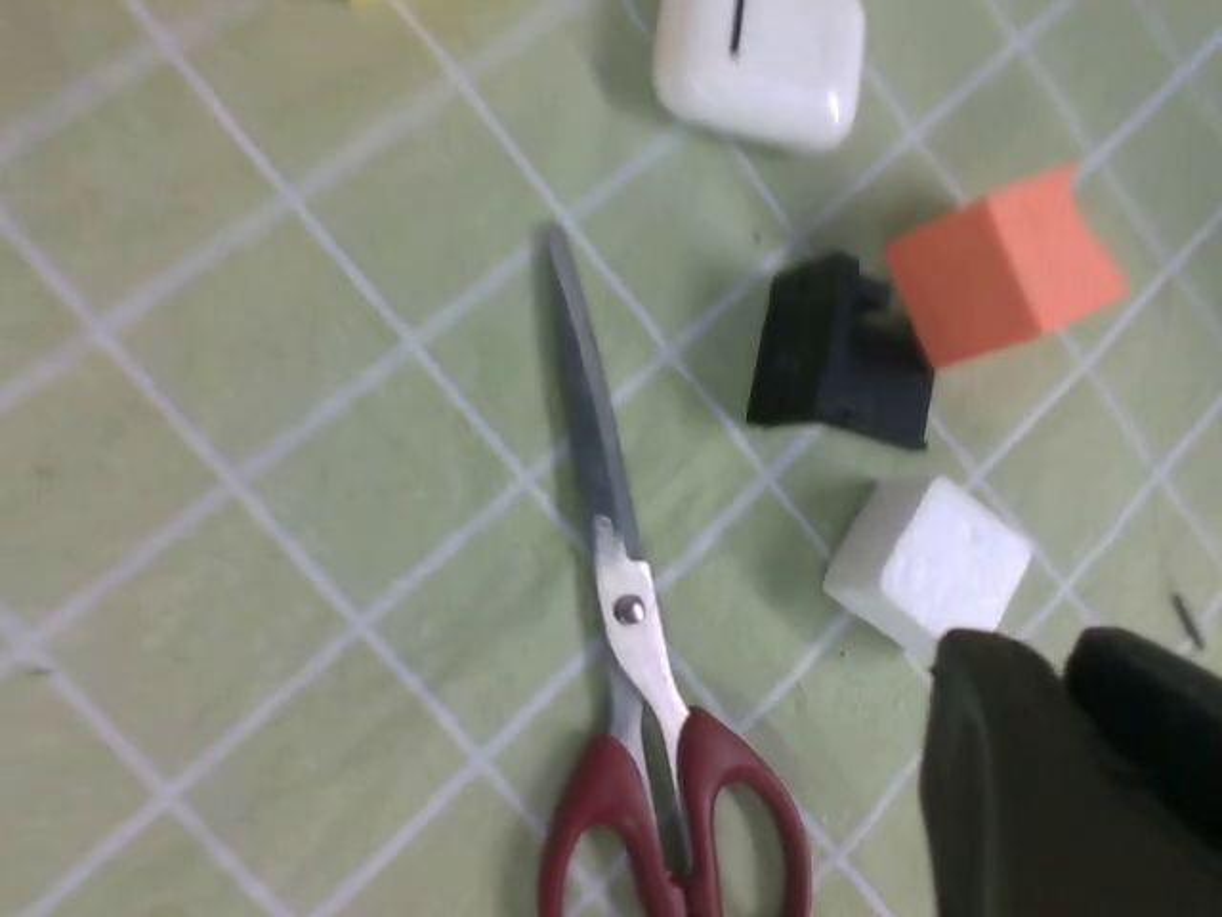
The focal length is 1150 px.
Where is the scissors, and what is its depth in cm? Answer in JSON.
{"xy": [640, 707], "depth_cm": 25.7}
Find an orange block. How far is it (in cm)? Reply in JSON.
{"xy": [997, 264], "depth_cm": 24.5}
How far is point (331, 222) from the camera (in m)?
0.253
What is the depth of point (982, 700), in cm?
9.6
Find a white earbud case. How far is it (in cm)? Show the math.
Pixel: (757, 67)
Edge pixels: (653, 76), (860, 76)
Span in the image = 860 - 653 = 207 px
True span ~ 4.9 cm
Distance from the camera = focal length * true span / span in the image = 1150 * 4.9 / 207 = 27.2 cm
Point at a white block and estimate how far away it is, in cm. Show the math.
Pixel: (930, 562)
Edge pixels: (859, 514), (1000, 622)
Span in the image = sqrt((1000 - 859)**2 + (622 - 514)**2) = 178 px
True span ~ 4.0 cm
Distance from the camera = focal length * true span / span in the image = 1150 * 4.0 / 178 = 25.8 cm
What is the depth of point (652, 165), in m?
0.277
